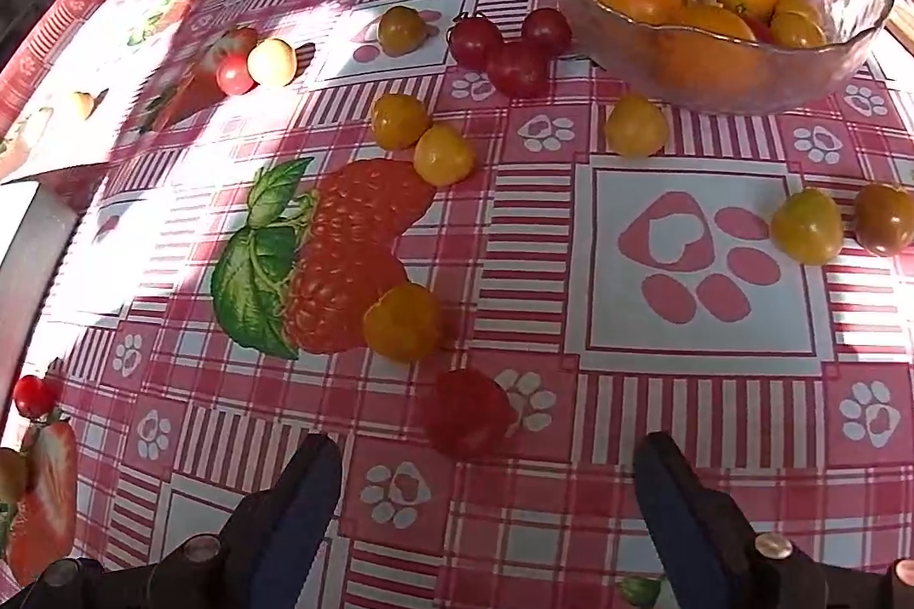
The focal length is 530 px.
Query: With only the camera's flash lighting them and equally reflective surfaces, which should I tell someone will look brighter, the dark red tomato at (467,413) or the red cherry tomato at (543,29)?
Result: the dark red tomato
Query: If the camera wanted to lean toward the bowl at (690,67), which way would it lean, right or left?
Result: right
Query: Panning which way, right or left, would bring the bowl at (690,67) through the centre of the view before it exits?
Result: right
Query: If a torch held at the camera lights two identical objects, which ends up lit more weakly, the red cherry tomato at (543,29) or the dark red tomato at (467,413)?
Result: the red cherry tomato
